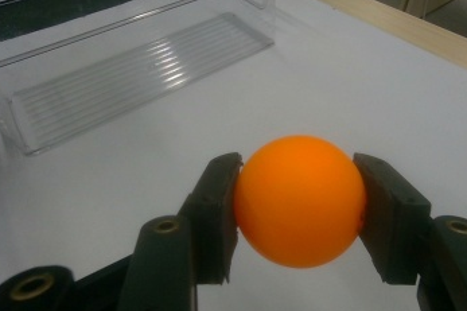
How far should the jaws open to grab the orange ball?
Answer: about 0.036 m
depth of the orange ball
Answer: about 0.072 m
